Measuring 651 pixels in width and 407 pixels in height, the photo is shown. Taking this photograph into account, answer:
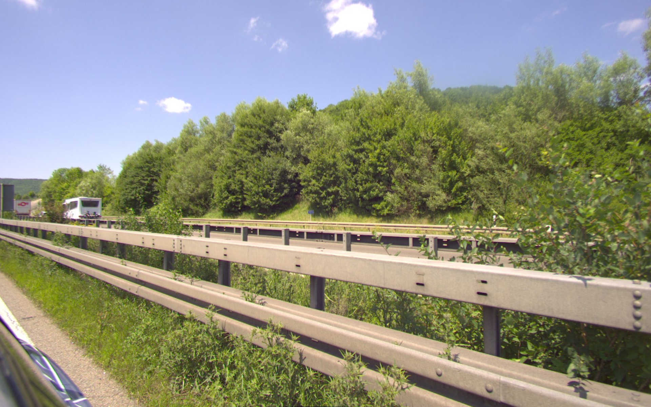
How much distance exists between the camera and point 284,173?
36.3 metres

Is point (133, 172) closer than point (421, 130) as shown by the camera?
No

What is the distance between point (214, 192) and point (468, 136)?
32.1m

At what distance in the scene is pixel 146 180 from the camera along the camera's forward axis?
187ft

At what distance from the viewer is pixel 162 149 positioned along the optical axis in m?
71.5

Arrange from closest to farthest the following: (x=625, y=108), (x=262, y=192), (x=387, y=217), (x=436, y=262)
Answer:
(x=436, y=262) < (x=625, y=108) < (x=387, y=217) < (x=262, y=192)

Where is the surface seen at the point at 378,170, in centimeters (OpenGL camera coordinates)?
(456, 241, -2663)

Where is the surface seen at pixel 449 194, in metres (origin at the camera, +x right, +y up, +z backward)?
(9.12, 0.55, -23.93)

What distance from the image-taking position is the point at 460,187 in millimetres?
23116

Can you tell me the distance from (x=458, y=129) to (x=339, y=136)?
44.0 ft

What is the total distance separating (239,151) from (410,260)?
104 feet

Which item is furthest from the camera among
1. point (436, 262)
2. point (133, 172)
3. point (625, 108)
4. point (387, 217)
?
point (133, 172)

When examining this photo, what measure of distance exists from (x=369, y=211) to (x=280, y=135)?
1445 centimetres

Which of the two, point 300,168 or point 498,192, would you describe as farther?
point 300,168

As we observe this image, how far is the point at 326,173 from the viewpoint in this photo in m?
31.8

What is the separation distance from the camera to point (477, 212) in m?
21.9

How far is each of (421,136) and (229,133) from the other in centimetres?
3174

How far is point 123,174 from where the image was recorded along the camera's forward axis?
234 feet

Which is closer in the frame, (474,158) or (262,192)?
(474,158)

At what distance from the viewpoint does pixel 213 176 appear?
1705 inches

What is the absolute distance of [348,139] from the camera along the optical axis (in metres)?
28.9

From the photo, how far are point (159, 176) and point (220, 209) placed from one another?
78.2ft

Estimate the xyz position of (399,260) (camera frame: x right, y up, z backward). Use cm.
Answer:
(243, -172, -1032)
